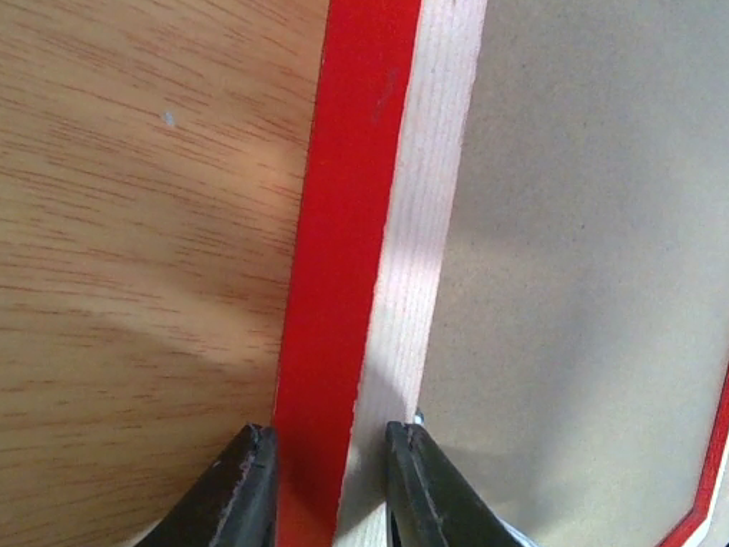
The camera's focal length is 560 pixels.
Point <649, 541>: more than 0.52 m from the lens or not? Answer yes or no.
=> No.
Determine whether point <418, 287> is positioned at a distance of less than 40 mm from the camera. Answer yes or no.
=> No.
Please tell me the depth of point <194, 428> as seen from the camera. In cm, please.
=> It's about 9.0 cm away.
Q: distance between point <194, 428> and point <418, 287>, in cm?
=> 4.3 cm or so.
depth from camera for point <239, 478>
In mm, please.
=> About 73 mm.
